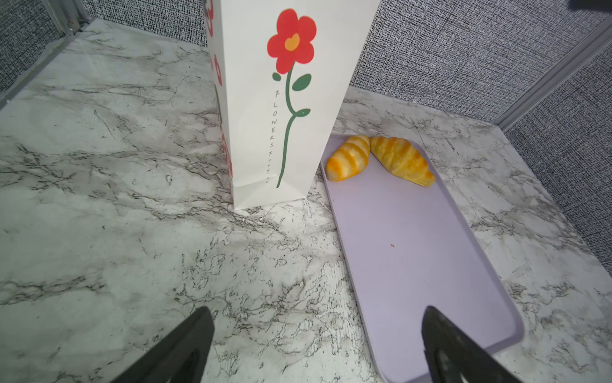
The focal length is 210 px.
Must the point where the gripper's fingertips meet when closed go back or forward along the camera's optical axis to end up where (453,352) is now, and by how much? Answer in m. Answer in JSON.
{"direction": "back", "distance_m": 0.023}

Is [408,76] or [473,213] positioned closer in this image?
[473,213]

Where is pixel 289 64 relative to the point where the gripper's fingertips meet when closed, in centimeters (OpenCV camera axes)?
(-1.9, -14.8, 7.5)

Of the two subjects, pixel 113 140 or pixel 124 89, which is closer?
pixel 113 140

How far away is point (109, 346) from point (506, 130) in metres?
1.078

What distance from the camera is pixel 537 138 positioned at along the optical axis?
0.672m

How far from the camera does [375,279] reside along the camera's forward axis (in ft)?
0.997

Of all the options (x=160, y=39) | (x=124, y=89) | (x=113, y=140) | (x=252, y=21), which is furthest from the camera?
(x=160, y=39)

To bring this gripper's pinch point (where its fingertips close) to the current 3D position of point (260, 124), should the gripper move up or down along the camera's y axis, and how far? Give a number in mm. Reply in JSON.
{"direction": "up", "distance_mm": 114}

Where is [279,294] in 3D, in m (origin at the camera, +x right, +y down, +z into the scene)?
(-0.043, 0.112, 0.260)

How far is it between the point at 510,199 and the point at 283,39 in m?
0.619

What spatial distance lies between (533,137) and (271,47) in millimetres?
904

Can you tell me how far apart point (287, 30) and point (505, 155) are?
0.753m

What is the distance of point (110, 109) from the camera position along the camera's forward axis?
32.2cm

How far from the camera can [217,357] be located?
0.702 ft

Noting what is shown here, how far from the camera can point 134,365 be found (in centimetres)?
6.2

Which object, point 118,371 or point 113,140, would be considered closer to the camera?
point 118,371

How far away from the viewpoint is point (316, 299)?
10.61 inches

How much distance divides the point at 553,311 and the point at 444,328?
495mm

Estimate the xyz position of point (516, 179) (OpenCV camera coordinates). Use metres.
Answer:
(0.540, -0.041, 0.574)

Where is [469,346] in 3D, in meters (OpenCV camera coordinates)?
(0.051, 0.047, 0.071)

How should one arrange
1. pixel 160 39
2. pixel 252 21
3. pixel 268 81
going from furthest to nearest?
pixel 160 39, pixel 268 81, pixel 252 21

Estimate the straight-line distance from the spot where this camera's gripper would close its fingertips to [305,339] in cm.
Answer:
18.2

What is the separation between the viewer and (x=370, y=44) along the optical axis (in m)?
0.544

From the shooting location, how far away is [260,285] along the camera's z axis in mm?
259

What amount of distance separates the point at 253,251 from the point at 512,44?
808mm

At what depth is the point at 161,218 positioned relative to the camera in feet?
0.870
